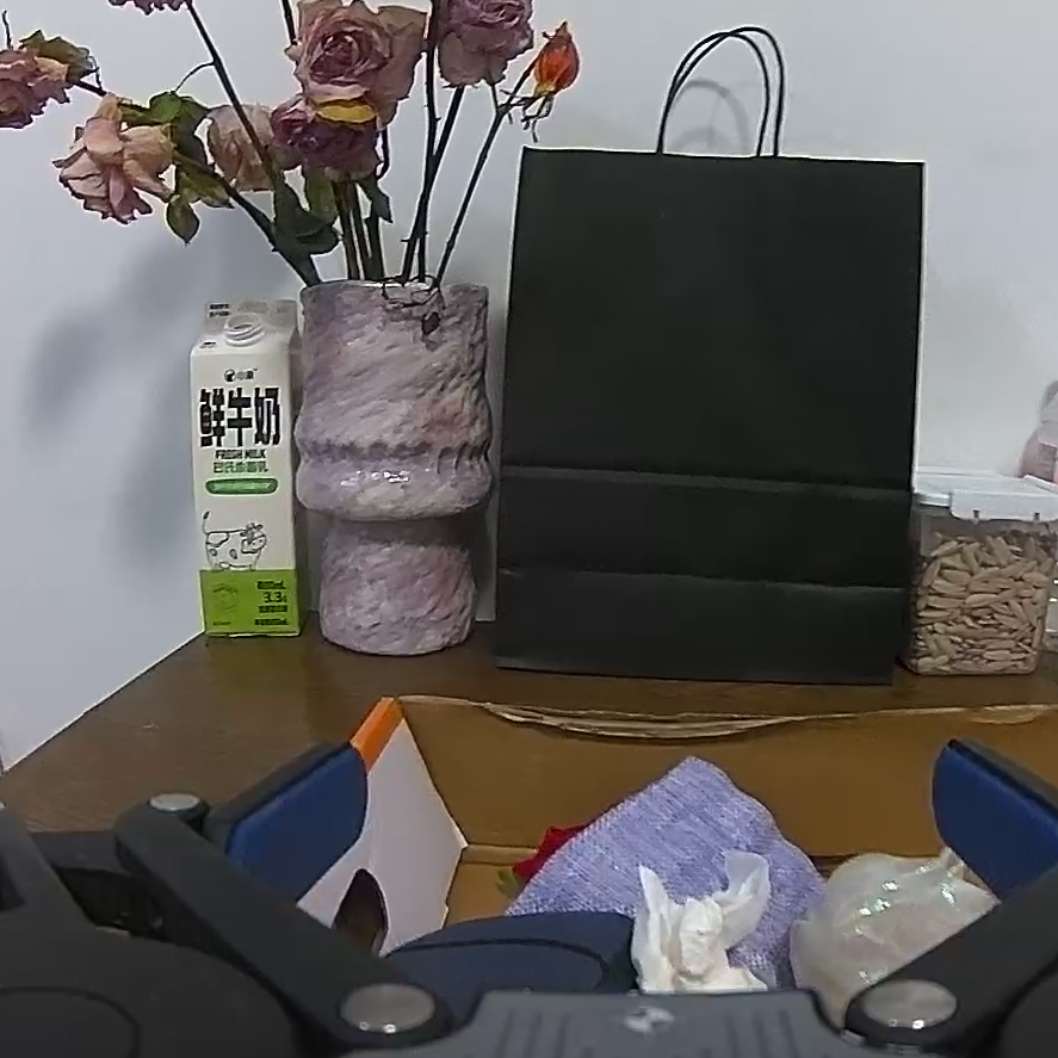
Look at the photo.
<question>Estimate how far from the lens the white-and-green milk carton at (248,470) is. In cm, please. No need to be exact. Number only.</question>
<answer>57</answer>
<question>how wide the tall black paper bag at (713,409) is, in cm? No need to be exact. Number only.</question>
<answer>26</answer>
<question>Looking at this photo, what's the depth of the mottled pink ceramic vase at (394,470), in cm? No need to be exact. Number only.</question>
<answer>54</answer>
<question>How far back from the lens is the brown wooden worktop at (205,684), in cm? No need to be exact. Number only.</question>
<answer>50</answer>
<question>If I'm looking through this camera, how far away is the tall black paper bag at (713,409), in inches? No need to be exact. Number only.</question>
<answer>21</answer>
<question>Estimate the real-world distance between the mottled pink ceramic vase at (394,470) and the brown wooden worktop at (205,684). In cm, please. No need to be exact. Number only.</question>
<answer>18</answer>
